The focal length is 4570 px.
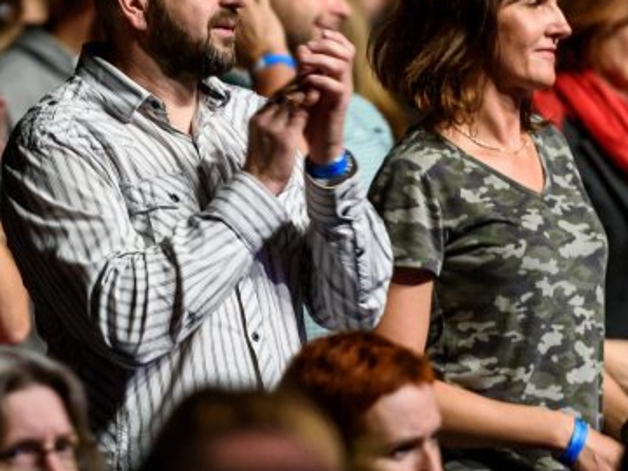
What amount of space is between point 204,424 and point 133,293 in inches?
52.5

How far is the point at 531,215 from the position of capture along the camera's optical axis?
24.2ft

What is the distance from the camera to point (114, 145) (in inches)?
271

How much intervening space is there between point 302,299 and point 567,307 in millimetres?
475

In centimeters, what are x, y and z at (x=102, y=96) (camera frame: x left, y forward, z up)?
(33, 704, 21)

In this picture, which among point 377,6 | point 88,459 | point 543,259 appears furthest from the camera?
point 377,6

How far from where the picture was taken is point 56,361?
252 inches

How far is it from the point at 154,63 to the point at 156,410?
1.88 ft

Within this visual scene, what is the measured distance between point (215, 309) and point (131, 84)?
39cm

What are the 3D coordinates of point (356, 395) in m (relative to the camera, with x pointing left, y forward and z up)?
(-0.06, 6.44, -0.22)

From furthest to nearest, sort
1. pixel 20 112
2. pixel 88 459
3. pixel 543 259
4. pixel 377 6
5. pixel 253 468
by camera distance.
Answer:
pixel 377 6
pixel 20 112
pixel 543 259
pixel 88 459
pixel 253 468

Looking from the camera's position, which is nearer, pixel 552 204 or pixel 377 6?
pixel 552 204

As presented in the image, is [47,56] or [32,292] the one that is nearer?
[32,292]

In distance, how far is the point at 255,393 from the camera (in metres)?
5.45

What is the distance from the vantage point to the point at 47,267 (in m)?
6.83

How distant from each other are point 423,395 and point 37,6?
5541 mm

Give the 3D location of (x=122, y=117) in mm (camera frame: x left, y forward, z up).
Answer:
(293, 7002, 180)

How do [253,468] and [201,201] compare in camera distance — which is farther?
[201,201]

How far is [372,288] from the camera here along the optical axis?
6832 mm

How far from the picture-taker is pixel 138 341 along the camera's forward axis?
6.62 metres

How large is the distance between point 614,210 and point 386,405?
2385 millimetres

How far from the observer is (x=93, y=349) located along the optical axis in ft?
22.5

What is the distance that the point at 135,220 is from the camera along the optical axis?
6.90m
